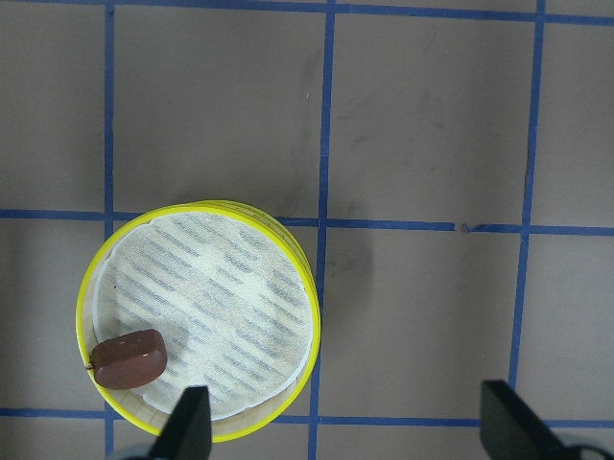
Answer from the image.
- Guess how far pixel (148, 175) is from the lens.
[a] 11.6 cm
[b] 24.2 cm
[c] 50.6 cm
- c
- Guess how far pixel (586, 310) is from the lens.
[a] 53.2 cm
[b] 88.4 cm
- a
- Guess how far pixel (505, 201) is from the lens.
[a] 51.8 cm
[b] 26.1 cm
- a
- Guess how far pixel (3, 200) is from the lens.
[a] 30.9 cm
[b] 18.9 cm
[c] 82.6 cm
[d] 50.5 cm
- d
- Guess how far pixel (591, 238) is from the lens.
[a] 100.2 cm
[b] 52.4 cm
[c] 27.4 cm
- b
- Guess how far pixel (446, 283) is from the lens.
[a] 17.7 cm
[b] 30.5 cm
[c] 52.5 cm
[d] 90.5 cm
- c
